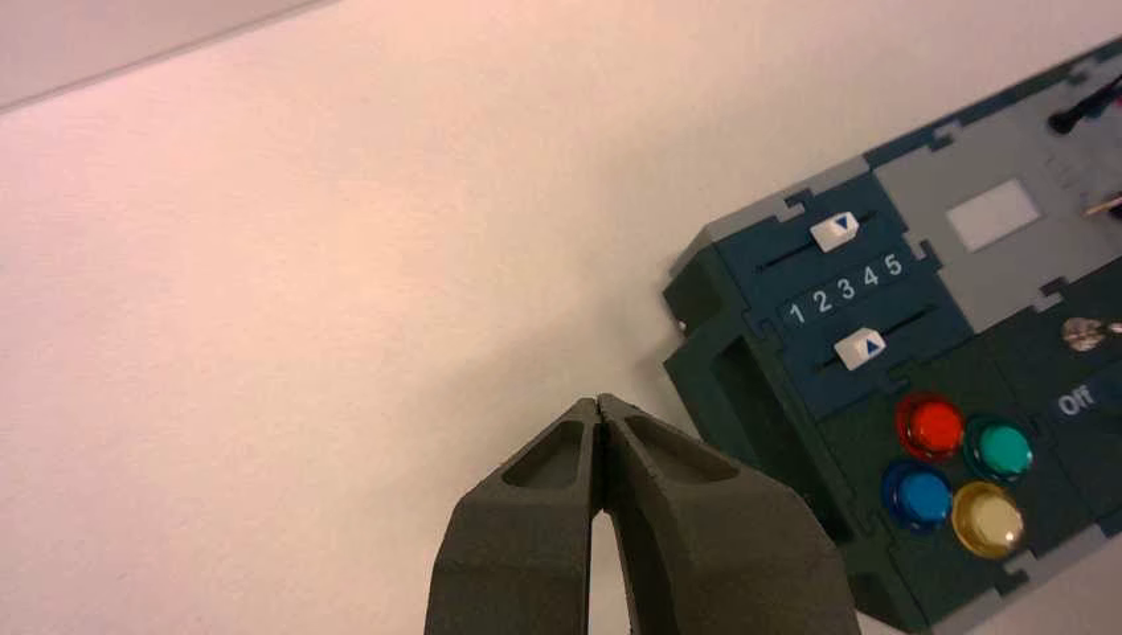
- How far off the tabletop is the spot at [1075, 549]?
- Its height is 8.7 centimeters.
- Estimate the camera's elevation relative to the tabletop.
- The camera is at 35.0 centimeters.
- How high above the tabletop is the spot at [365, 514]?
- It's 0.0 centimeters up.
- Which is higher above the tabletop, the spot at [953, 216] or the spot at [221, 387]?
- The spot at [953, 216] is higher.
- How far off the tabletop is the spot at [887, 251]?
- It's 8.7 centimeters up.
